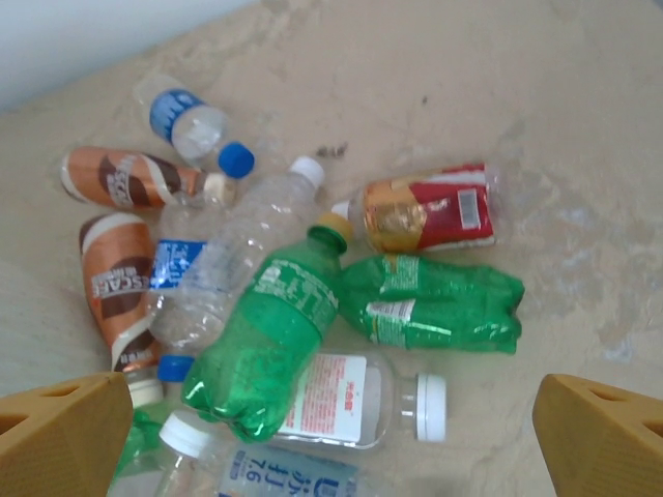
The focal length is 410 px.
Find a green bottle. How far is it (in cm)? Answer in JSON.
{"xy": [242, 380], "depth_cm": 21.9}
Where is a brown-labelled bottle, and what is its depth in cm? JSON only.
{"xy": [116, 243], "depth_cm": 35.1}
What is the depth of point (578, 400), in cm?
7.8
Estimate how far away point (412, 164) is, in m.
0.364
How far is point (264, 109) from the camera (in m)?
0.438
